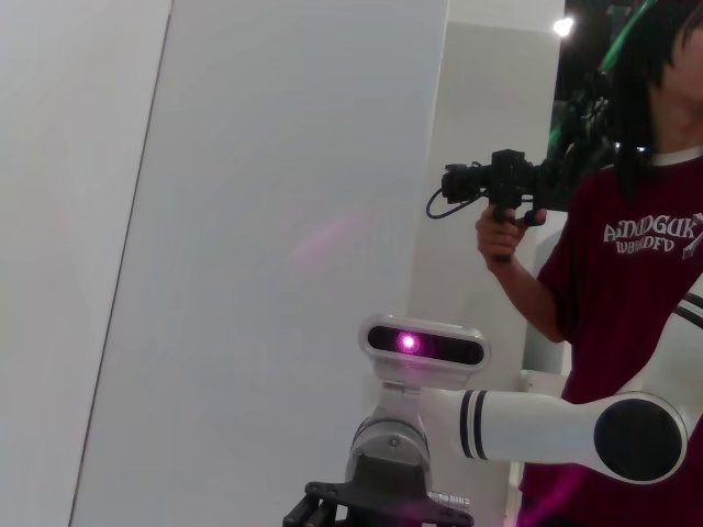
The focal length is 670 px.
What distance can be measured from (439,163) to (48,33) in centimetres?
148.4

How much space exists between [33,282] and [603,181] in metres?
0.866

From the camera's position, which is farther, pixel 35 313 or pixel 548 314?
pixel 548 314

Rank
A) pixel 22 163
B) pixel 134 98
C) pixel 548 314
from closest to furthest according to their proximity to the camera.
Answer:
pixel 22 163
pixel 134 98
pixel 548 314

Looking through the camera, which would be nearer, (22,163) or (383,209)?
(22,163)

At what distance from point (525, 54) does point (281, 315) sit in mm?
1472

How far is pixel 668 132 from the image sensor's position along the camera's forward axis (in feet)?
3.261

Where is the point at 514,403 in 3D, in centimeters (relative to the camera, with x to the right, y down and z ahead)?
(15.0, 12.1, 59.3)

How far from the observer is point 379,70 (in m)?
0.915

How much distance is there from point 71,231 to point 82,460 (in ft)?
1.008

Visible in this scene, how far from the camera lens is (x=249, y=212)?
0.891m

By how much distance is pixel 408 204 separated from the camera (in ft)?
2.952

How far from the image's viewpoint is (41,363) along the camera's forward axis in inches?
28.80

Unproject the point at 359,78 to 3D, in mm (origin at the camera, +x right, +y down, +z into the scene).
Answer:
(21, -256, 913)

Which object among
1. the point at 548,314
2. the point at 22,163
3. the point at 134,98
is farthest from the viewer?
the point at 548,314

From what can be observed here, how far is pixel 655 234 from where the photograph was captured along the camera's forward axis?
99.7cm

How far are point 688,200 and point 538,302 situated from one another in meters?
0.284

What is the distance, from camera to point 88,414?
0.858 m

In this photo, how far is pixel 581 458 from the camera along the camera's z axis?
57.1 centimetres

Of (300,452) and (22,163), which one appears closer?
(22,163)

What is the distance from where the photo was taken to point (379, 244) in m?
0.892

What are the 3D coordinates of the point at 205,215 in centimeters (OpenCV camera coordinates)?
(-18.4, -6.7, 89.0)

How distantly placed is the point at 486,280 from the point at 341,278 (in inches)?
45.94
